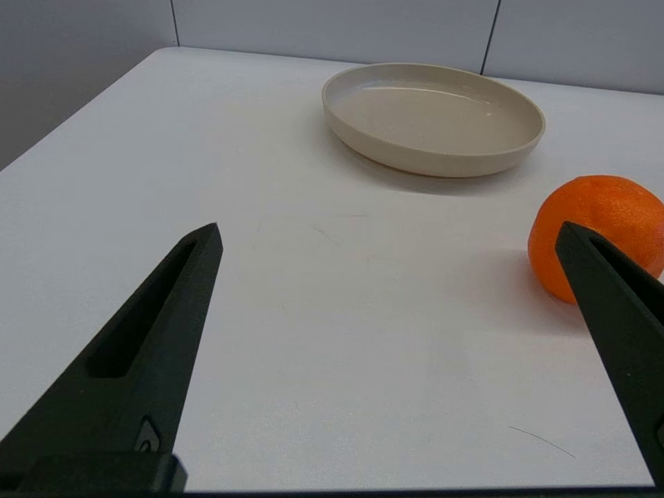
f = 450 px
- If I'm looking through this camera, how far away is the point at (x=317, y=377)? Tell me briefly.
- Maybe 23 centimetres.
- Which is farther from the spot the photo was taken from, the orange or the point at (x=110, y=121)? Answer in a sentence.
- The more distant is the point at (x=110, y=121).
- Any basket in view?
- no
